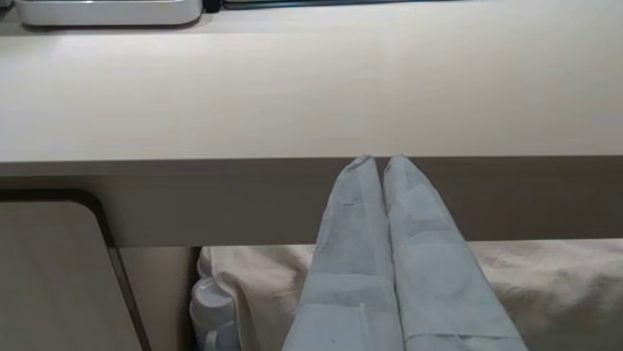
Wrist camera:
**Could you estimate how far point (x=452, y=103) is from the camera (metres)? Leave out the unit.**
0.522

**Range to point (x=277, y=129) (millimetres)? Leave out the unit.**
492

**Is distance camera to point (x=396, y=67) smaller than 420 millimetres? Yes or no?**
No.

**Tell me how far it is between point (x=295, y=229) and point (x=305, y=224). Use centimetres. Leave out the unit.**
1.0

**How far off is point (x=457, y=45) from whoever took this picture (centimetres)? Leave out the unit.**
60.5

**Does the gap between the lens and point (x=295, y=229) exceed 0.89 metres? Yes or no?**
No.

